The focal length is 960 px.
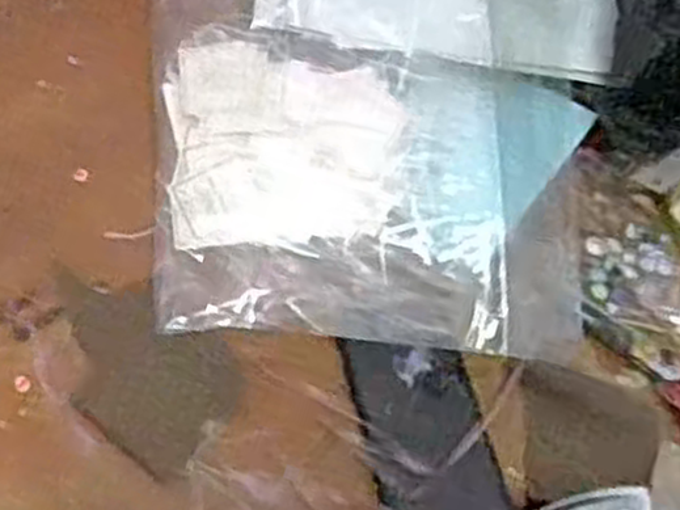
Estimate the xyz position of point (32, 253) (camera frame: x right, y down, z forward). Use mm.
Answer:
(-212, 1, 645)

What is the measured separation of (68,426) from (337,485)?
17.1 cm

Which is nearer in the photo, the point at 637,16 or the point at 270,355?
the point at 270,355

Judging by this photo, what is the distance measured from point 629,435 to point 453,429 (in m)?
0.12

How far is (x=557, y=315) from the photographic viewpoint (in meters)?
0.70

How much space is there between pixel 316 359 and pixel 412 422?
7.0 centimetres

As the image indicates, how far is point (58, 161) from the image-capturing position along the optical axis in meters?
0.67

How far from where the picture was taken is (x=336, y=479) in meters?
0.64

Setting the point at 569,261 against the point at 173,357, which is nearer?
the point at 173,357

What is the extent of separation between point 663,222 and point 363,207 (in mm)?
219

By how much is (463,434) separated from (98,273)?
254mm

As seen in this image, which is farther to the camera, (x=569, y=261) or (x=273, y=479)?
(x=569, y=261)

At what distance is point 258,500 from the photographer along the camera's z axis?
24.42 inches

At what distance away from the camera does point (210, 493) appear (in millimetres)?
612

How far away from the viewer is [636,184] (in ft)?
2.54

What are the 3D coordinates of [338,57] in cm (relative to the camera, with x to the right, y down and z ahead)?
(-0.2, -14.5, 71.8)

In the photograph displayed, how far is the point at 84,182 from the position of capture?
0.67 metres

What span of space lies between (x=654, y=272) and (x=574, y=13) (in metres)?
0.20

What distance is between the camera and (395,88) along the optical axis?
714 millimetres

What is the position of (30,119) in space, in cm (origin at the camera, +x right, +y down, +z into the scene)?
(-22.7, -9.9, 68.0)

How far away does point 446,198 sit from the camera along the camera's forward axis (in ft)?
2.24
